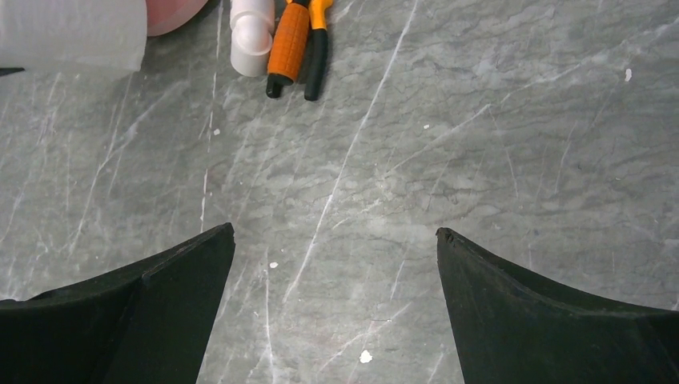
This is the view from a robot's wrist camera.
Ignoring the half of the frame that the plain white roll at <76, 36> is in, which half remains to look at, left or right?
right
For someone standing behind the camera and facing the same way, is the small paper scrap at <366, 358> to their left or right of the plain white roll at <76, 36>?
right
